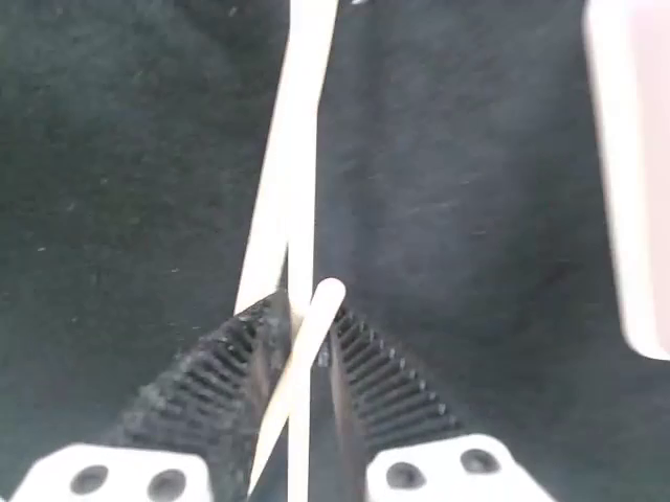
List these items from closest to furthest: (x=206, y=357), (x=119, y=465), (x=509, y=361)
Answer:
(x=119, y=465) < (x=206, y=357) < (x=509, y=361)

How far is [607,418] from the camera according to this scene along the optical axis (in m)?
0.190

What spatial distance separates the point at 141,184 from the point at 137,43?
4.2 cm

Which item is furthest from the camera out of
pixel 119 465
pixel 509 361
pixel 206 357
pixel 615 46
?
pixel 509 361

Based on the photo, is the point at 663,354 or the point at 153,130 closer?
the point at 153,130

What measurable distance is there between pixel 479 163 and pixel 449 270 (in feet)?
0.125

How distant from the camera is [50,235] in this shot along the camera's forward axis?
155mm

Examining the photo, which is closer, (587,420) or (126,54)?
(126,54)

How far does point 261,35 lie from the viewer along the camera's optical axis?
0.142 metres

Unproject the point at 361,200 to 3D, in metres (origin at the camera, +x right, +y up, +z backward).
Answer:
(0.011, 0.015, -0.159)

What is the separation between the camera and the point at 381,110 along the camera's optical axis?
151 mm

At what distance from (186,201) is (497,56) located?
0.108 meters

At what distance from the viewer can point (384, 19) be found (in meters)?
0.143

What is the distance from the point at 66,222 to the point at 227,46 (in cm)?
7.6

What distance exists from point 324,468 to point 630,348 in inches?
4.89

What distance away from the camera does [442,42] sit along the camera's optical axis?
0.479 feet

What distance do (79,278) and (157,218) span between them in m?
0.034

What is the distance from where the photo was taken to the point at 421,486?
2.91 inches

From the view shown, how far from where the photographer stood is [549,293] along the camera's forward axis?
17.3 centimetres

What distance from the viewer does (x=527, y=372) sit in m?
0.181

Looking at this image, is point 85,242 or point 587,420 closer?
point 85,242

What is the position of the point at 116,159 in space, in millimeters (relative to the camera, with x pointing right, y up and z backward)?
(-67, 27, -150)

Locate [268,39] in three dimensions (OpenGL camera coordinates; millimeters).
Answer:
(-18, 61, -142)
